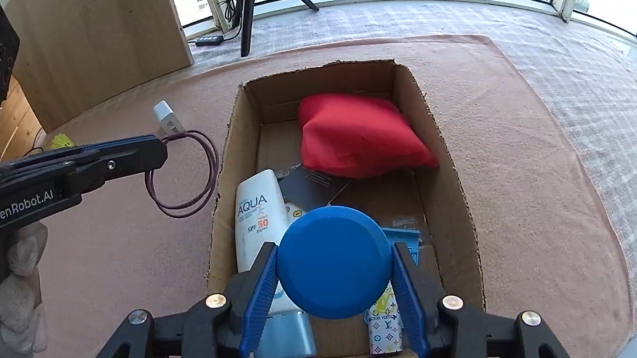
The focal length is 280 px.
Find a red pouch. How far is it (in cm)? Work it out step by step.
Position in the image: (353, 136)
Edge pixels: (302, 136), (416, 136)
Size in the image = 416 - 302 = 114 px
Physical size: about 8.7 cm
Depth = focal length * physical size / size in the image = 280 * 8.7 / 114 = 21.4 cm
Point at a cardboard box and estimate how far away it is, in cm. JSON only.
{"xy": [424, 200], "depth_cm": 23.0}
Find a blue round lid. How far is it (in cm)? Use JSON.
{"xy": [335, 254], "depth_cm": 10.9}
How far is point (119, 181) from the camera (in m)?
0.296
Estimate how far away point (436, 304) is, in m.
0.075
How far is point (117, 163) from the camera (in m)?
0.102
